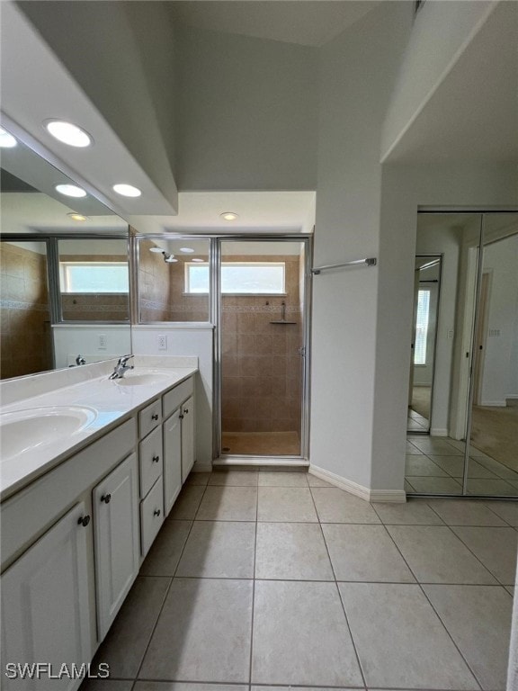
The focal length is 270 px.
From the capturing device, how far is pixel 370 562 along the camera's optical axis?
4.74ft

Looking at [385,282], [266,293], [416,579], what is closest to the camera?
[416,579]

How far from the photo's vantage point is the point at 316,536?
1620mm

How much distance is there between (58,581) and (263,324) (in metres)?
2.36

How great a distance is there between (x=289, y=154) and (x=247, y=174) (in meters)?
0.35

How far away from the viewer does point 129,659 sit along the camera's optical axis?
1025 millimetres

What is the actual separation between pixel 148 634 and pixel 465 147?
296cm

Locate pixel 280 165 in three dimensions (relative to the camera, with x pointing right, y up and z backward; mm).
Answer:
(162, 1384, -2039)

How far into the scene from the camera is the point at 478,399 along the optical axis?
204 centimetres

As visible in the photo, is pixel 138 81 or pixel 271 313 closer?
pixel 138 81

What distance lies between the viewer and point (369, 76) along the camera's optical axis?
1811 millimetres

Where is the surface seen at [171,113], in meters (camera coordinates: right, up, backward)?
(-0.62, 1.65, -1.89)

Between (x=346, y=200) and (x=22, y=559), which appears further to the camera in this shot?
(x=346, y=200)

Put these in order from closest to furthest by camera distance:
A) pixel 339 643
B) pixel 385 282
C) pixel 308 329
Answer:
pixel 339 643, pixel 385 282, pixel 308 329

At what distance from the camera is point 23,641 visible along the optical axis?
0.65m

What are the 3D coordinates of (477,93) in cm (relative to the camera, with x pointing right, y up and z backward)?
(100, 115, -122)

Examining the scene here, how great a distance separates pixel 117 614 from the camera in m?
1.16

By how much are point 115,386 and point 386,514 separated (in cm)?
198

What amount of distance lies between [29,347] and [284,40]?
267cm

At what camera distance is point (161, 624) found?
1.14 meters

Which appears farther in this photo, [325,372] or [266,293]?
[266,293]

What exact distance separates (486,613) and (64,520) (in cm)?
180

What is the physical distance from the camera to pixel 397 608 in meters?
1.21
